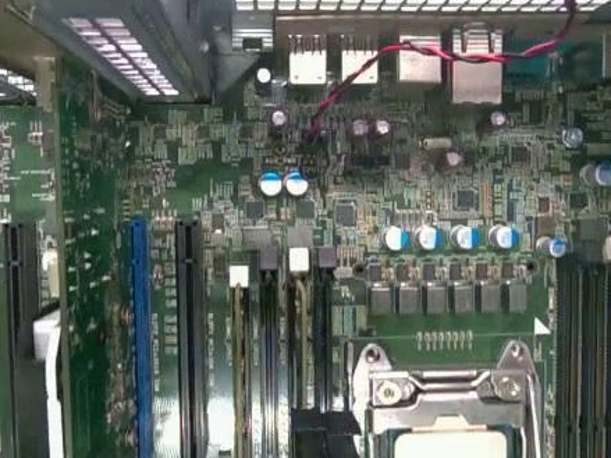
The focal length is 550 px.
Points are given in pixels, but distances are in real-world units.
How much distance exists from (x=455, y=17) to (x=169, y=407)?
0.169 m

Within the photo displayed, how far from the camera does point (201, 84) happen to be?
0.178 m

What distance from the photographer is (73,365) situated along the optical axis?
136 millimetres

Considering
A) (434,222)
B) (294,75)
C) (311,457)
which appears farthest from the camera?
(434,222)

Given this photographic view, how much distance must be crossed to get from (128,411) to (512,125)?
0.173 m

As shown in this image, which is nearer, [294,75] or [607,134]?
[294,75]

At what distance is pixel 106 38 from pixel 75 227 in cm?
4.8

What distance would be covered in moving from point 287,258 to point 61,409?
91 mm

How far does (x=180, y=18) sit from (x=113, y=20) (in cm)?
2.5

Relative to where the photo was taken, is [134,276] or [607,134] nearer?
[134,276]

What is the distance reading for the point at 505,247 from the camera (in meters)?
0.213

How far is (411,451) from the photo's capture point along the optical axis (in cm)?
20.8

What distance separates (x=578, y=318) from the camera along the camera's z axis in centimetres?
21.3

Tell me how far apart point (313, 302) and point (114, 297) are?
7.2 centimetres

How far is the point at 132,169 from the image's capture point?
201 millimetres

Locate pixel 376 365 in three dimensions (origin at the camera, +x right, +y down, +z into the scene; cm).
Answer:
(2.7, 5.1, 21.0)

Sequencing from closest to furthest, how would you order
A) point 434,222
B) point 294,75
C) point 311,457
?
point 311,457 → point 294,75 → point 434,222

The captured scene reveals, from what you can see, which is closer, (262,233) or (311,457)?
(311,457)

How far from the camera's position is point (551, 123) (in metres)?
0.212

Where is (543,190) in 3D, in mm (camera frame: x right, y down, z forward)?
(91, -15, 213)

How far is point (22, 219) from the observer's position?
0.652ft

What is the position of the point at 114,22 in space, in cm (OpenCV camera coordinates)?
(-3.8, -4.1, 10.9)

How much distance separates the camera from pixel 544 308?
21.6 cm
